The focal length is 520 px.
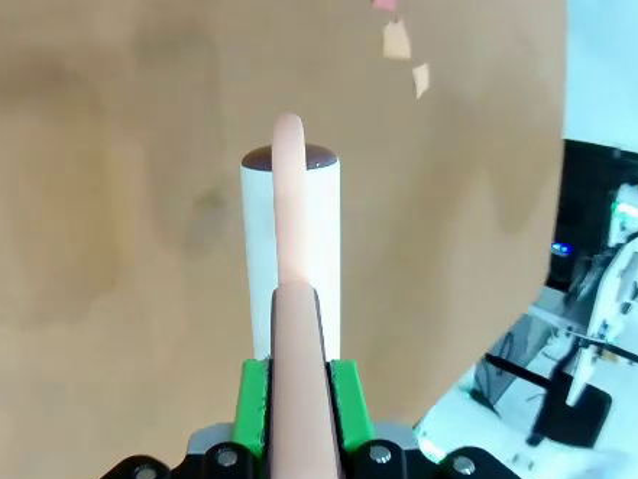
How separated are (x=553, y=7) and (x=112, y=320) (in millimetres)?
647

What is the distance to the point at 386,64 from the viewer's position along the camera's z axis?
0.39 meters

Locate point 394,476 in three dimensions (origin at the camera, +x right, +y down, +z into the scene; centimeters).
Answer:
(1.6, 4.8, 9.9)

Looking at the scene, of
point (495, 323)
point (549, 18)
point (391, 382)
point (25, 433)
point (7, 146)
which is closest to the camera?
point (7, 146)

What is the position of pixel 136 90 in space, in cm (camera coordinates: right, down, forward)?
(-9.3, -7.7, 25.1)

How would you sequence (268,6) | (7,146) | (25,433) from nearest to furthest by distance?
(7,146), (25,433), (268,6)

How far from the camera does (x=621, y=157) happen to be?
129.2cm

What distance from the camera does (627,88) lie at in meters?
1.20

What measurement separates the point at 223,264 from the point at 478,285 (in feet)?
1.29

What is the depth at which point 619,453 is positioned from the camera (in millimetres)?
723

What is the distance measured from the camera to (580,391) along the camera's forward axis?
1958 millimetres

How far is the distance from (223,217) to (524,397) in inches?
114.07

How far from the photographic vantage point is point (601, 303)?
1.68 metres

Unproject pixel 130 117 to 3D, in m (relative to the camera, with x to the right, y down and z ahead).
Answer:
(-0.096, -0.063, 0.253)

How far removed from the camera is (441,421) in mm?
825

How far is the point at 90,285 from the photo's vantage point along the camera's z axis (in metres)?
0.26

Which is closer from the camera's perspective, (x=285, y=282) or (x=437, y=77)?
(x=285, y=282)

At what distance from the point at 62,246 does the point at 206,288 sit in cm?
9.9

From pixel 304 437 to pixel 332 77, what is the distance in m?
0.28

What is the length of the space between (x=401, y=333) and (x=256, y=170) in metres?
0.36

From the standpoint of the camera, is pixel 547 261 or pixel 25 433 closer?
pixel 25 433

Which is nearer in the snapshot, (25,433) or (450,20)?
(25,433)

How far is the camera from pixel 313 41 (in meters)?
0.33
